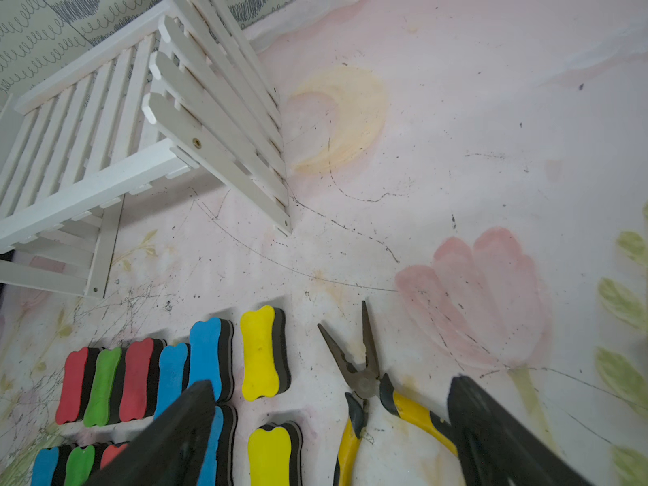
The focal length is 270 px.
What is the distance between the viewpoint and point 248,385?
9.31 inches

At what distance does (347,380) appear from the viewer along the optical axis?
0.711 ft

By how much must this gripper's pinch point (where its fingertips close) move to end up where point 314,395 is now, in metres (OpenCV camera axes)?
(-0.010, 0.072, 0.137)

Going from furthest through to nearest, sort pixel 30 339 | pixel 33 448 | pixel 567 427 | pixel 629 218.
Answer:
1. pixel 30 339
2. pixel 33 448
3. pixel 629 218
4. pixel 567 427

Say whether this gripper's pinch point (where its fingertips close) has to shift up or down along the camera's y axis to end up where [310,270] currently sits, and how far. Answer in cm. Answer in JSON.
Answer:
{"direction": "up", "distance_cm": 2.3}

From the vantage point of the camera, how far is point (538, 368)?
185 millimetres

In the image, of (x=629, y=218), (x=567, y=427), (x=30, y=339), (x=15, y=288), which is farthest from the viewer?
(x=15, y=288)

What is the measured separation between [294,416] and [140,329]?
224 mm

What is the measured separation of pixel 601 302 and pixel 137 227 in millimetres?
513

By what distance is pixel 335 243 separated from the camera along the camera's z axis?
0.27 metres

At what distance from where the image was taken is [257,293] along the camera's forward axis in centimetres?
28.8

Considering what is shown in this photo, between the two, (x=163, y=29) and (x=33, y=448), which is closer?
(x=163, y=29)

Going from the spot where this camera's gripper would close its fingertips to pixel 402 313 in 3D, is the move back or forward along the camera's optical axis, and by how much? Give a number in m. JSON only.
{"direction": "forward", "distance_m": 0.132}

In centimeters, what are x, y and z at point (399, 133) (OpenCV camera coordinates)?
(8.0, -10.9, 28.8)

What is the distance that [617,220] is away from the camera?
0.637ft

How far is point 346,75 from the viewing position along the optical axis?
34.6 centimetres

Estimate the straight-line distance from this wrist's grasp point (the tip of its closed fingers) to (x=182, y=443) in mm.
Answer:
46

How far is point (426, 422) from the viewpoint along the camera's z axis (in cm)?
18.6

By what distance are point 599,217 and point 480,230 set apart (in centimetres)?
7.9

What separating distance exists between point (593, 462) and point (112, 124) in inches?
16.59

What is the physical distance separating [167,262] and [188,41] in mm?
246

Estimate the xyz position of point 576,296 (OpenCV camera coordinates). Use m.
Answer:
(0.178, 0.035, 0.189)

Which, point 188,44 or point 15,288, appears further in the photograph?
point 15,288

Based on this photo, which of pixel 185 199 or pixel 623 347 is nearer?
pixel 623 347

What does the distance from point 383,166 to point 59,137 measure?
0.33 meters

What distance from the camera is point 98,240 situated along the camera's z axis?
0.39 m

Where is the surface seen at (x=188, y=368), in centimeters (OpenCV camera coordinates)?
(-13.2, 11.4, 27.0)
